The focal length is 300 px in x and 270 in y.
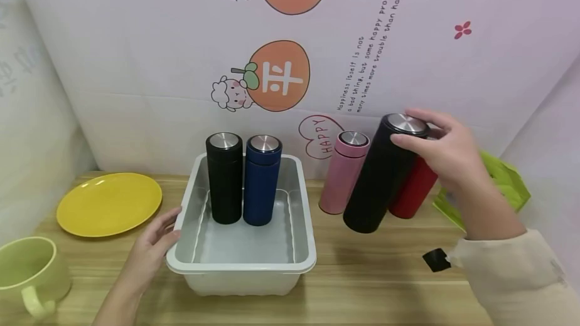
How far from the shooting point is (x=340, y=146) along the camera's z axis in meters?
0.582

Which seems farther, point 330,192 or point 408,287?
point 330,192

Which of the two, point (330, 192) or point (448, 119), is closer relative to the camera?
point (448, 119)

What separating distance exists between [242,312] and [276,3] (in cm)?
57.1

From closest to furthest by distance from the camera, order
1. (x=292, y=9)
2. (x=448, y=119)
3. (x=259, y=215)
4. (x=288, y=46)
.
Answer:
(x=448, y=119), (x=292, y=9), (x=288, y=46), (x=259, y=215)

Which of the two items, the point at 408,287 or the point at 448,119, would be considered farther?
the point at 408,287

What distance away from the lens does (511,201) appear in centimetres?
59.8

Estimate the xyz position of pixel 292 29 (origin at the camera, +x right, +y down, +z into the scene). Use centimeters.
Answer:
(0.5, -26.1, 52.3)

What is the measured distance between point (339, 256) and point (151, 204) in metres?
0.409

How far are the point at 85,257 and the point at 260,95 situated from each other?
1.591 feet

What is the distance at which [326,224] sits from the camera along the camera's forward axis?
673 mm

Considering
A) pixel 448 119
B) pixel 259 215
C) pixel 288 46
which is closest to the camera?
pixel 448 119

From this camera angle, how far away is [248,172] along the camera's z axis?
1.804 feet

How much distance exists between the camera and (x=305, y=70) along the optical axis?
58.3 centimetres

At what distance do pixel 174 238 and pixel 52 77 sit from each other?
0.443m

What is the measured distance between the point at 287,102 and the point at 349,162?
18.9 centimetres

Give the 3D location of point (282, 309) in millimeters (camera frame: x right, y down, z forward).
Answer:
(-14, 278, 509)

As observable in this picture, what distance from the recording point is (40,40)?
535 mm

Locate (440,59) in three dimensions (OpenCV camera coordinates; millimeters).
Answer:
(286, -219, 574)

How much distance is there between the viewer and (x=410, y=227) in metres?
0.694

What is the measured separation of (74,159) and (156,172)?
0.594 feet

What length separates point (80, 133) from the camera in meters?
0.669

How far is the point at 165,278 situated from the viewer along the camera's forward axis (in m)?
0.536
